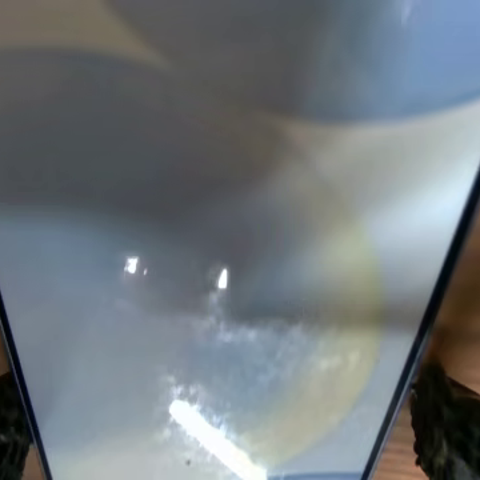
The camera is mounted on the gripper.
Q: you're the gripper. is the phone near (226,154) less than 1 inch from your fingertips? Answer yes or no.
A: No
